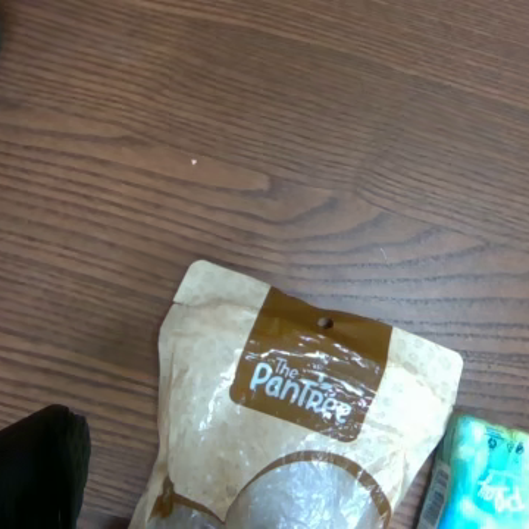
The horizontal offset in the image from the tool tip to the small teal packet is three inches right.
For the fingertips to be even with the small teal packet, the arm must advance three inches.
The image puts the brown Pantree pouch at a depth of nine inches.
